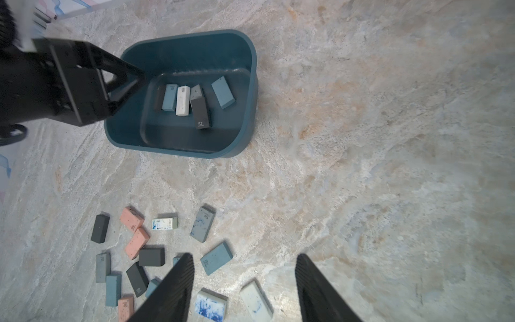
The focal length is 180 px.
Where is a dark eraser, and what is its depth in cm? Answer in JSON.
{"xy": [102, 219], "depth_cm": 33.5}
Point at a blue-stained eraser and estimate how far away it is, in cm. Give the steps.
Pixel: (219, 256)
Edges: (203, 267), (229, 249)
Span in the image = sqrt((229 - 203)^2 + (267 - 249)^2) = 32 px
Physical span: about 4.7 cm
Depth = focal length * physical span / span in the image = 180 * 4.7 / 32 = 26.4 cm
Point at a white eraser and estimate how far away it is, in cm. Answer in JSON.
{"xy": [183, 91], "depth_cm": 30.4}
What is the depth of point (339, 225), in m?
0.23
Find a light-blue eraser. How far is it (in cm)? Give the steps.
Pixel: (220, 87)
Edges: (217, 79), (229, 105)
Span in the image = sqrt((229 - 217)^2 + (105 - 79)^2) = 29 px
Physical span: about 4.8 cm
Depth = focal length * physical span / span in the image = 180 * 4.8 / 29 = 29.8 cm
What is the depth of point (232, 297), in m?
0.26
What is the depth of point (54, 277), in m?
0.36
